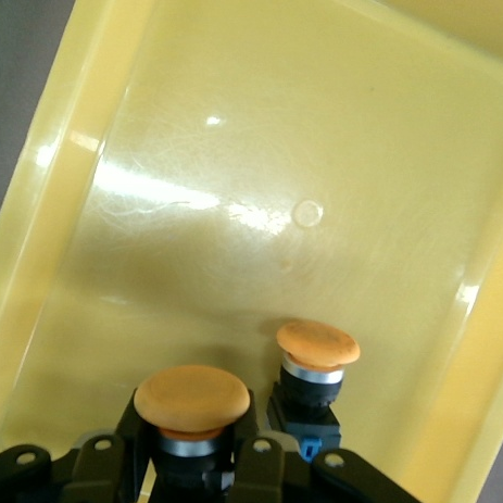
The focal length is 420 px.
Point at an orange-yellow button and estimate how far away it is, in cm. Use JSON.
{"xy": [192, 400], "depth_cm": 13.2}
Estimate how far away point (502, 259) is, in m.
0.229
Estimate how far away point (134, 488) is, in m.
0.126
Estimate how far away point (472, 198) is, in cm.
22.8
